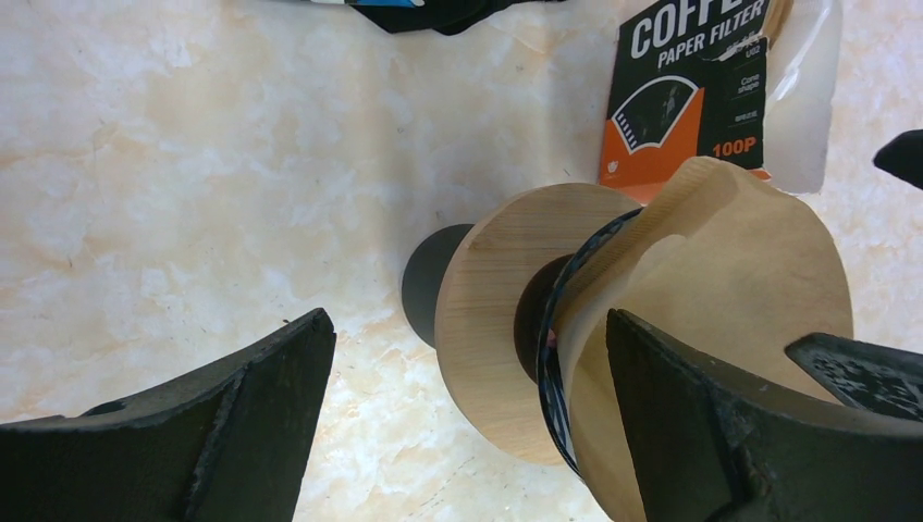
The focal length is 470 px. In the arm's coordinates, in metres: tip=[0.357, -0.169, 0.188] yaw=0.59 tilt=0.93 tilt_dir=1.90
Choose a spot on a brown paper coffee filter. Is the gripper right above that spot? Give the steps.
Brown paper coffee filter: pixel (738, 287)
Spot straight below the gripper: (443, 313)
Gap right in the picture ≈ 0.060 m
Gap up in the picture ≈ 0.013 m
Picture right, in the arm's axes = (cos(yaw), sin(yaw)) = (cos(0.59), sin(0.59)) = (0.831, 0.556)
Picture up, in the arm's axes = (-sin(yaw), cos(yaw)) = (-0.556, 0.831)
Move = gap right * picture right + gap up * picture up = 0.060 * (0.831, 0.556) + 0.013 * (-0.556, 0.831) = (0.043, 0.044) m
Goal = tip + move = (0.357, -0.169) + (0.043, 0.044) = (0.400, -0.125) m
Length of the move = sqrt(0.043^2 + 0.044^2) = 0.062 m
Lined up (within 0.02 m)? 0.062 >= 0.02, so no
